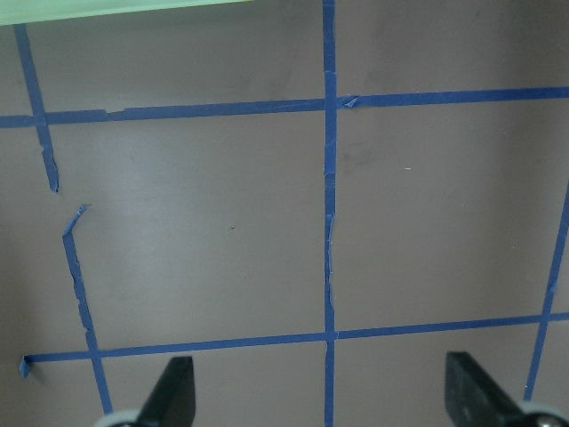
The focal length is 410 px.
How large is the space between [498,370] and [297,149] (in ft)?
1.141

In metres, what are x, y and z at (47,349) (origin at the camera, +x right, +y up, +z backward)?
(-0.241, -0.136, -0.416)

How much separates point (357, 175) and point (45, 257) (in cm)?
29.9

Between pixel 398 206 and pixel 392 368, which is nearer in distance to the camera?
pixel 398 206

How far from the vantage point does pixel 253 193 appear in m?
0.377

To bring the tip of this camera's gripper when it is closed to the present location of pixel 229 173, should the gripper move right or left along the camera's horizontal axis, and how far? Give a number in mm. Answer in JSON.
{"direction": "left", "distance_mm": 62}

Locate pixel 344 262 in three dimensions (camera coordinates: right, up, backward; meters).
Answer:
(0.058, -0.047, -0.408)

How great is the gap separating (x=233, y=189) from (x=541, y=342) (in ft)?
1.262

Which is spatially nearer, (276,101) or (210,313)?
(276,101)

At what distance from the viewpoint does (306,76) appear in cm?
34.5

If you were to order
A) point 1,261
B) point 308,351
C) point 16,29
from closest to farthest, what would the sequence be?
point 16,29 < point 1,261 < point 308,351

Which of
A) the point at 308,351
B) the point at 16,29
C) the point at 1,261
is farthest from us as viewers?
the point at 308,351

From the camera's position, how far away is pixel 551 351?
0.467 m

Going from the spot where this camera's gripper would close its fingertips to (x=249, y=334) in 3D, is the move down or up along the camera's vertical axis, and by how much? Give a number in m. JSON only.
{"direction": "down", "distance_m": 0.067}

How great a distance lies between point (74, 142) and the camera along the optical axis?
349 millimetres

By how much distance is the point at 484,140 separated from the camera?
376 millimetres

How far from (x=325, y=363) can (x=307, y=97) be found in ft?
0.920

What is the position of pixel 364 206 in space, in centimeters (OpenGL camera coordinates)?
(7.4, 0.8, -39.0)

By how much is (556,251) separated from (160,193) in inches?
15.69

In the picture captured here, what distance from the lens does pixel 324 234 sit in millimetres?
396

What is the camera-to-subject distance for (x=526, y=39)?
0.348 metres

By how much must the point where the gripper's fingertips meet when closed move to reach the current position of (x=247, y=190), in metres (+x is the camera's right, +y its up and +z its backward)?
(-0.047, 0.080, -0.215)

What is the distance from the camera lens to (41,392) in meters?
0.433

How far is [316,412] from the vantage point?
47.2cm

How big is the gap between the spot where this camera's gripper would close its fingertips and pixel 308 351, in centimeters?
29.5

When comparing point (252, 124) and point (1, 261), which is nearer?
point (252, 124)

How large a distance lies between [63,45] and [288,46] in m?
0.177
